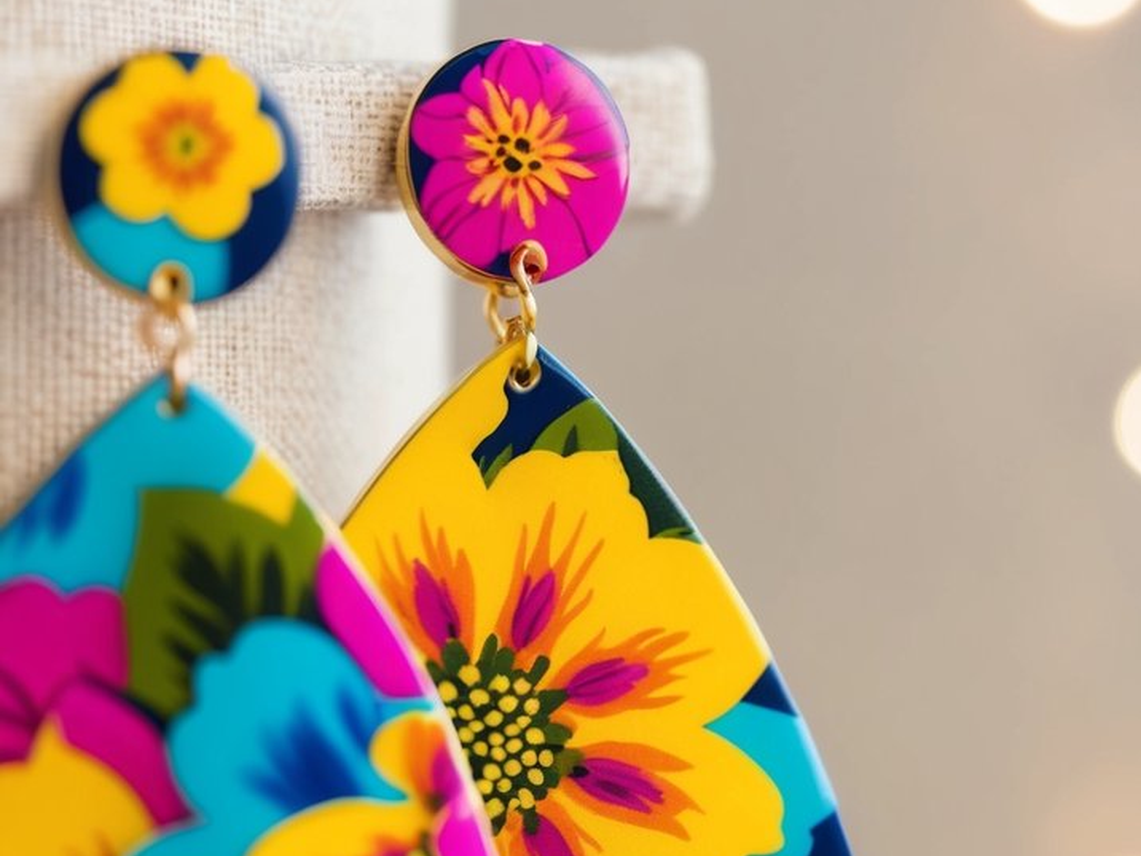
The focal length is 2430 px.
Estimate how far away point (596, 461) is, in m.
0.141
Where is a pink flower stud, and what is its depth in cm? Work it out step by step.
Position in the image: (513, 158)
Endpoints: (501, 42), (542, 281)
Span in pixels = sqrt((542 - 501)^2 + (281 - 42)^2) = 242 px
True span ≈ 1.4 cm
Depth = focal length * true span / span in pixels = 2430 * 1.4 / 242 = 14.1 cm
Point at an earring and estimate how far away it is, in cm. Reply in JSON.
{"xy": [607, 749], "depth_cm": 14.0}
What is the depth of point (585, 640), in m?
0.140
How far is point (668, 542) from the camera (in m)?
0.142
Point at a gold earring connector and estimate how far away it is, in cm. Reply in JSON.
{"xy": [520, 314], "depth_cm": 13.9}
